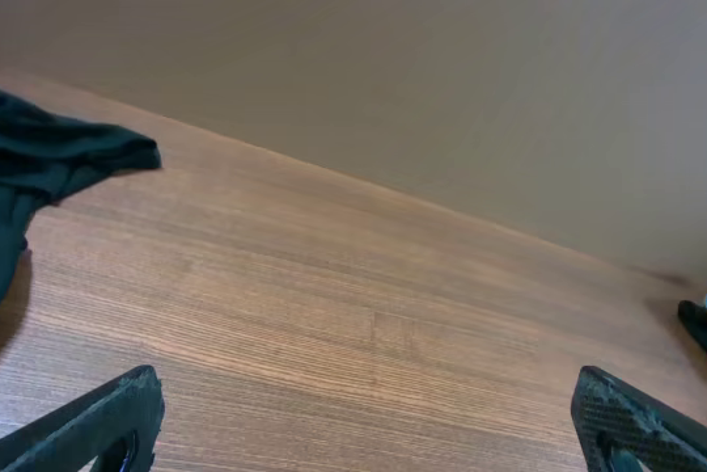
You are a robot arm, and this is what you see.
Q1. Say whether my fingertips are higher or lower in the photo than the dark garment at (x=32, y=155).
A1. The fingertips are lower in the photo.

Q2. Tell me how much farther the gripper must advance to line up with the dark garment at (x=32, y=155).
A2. Approx. 28.0 centimetres.

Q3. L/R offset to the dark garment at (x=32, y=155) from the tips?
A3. Estimate: 28.8 centimetres left.

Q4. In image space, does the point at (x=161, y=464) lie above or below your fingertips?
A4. In the picture, the point at (x=161, y=464) is below the fingertips.

